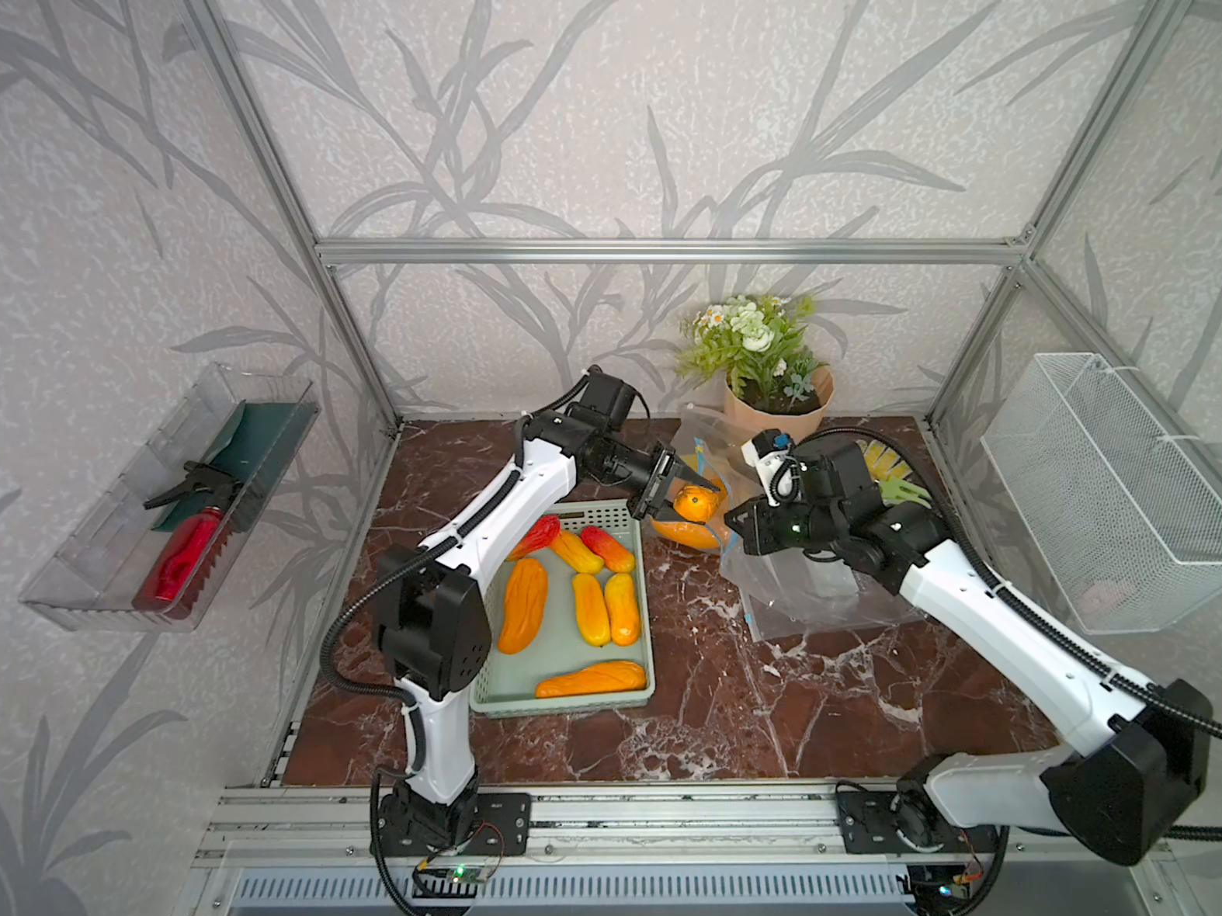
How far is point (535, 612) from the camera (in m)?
0.892
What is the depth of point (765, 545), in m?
0.677
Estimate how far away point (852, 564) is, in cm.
56.6
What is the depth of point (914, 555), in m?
0.519
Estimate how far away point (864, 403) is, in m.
1.253
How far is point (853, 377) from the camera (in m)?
1.204
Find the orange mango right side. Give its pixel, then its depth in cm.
(620, 595), 91.4 cm
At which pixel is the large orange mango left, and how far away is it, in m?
(525, 590), 0.905 m
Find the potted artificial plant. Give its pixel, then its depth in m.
(754, 343), 0.923 m
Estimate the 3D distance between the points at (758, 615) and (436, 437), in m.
0.742
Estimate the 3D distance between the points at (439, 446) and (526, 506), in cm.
69.5
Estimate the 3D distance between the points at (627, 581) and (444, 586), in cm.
48.6
